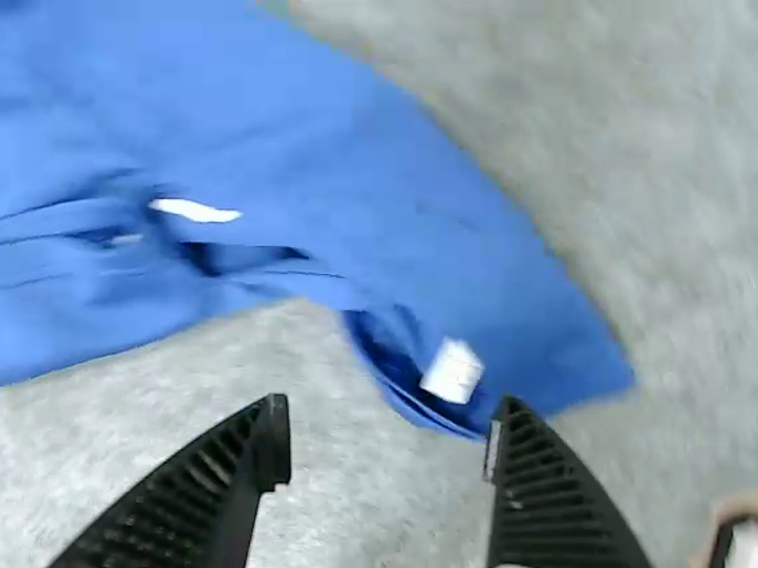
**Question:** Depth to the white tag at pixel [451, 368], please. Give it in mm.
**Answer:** Maybe 264 mm.

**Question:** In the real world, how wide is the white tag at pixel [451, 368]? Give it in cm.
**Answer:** Approximately 2.1 cm.

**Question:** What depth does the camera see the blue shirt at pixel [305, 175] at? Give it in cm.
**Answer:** About 26.4 cm from the camera.

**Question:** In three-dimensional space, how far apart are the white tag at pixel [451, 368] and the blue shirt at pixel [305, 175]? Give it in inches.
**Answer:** Approximately 4.1 in.

